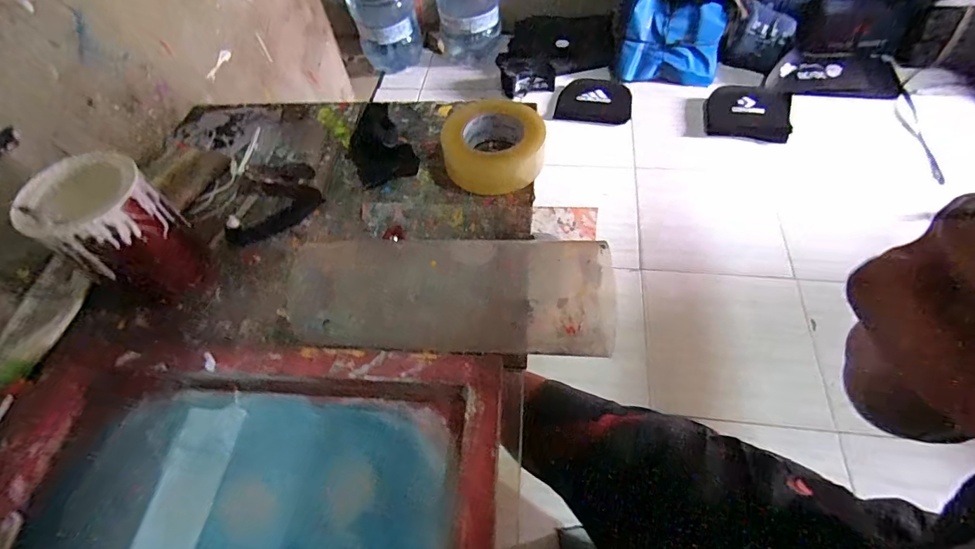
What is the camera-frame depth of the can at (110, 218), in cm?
48.5
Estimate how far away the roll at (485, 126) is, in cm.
59.7
